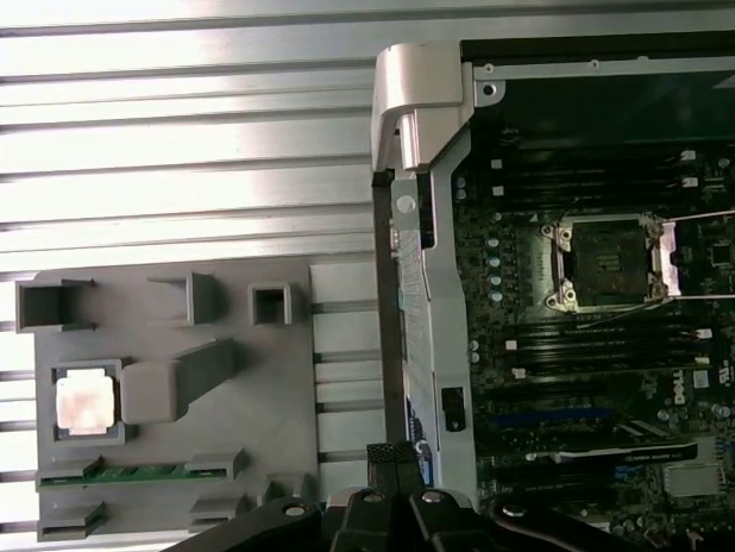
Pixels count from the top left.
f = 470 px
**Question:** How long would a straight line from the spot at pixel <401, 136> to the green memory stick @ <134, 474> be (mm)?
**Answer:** 314 mm

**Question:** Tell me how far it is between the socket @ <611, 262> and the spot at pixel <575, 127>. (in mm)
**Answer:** 110 mm

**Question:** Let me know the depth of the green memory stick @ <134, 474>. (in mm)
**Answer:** 350 mm

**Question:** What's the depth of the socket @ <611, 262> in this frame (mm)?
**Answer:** 365 mm

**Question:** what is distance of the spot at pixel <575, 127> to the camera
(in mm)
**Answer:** 324 mm

